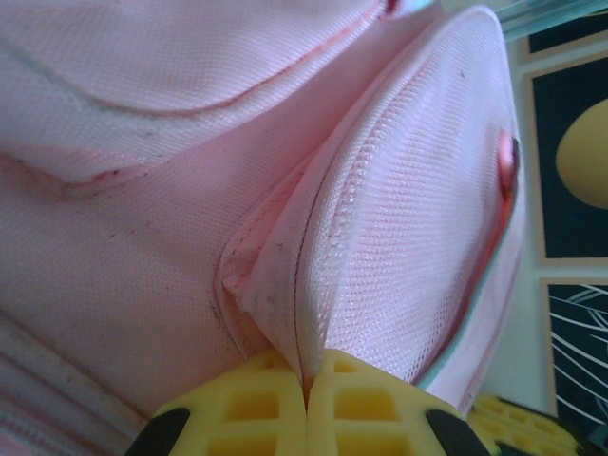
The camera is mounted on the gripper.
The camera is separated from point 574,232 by 58.5 cm.
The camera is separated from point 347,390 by 7.1 cm.
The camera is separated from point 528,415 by 19.0 cm.
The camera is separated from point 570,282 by 58.3 cm.
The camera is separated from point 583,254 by 57.6 cm.
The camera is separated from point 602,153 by 57.2 cm.
